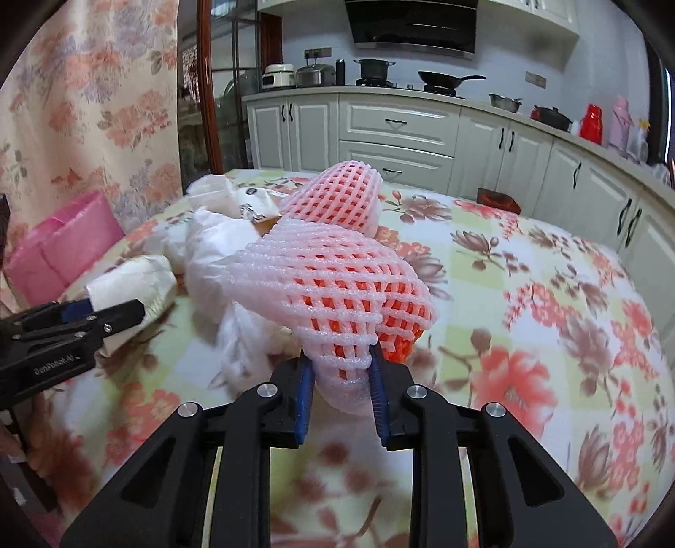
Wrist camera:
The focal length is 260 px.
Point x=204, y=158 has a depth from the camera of 70 in.
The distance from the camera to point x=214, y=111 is 58 in.
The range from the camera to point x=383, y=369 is 4 in.
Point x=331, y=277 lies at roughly 4 in from the camera.
